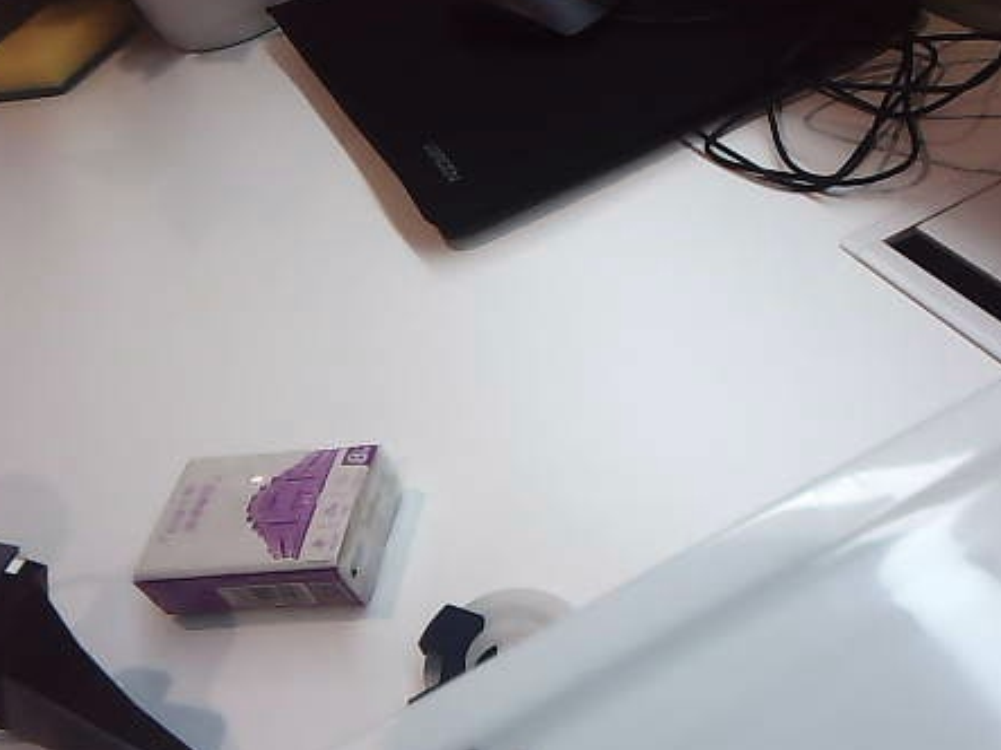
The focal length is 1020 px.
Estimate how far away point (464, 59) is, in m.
0.59
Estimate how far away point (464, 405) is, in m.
0.41
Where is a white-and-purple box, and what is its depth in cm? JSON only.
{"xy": [258, 532], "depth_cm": 34.6}
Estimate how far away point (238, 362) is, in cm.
46.8
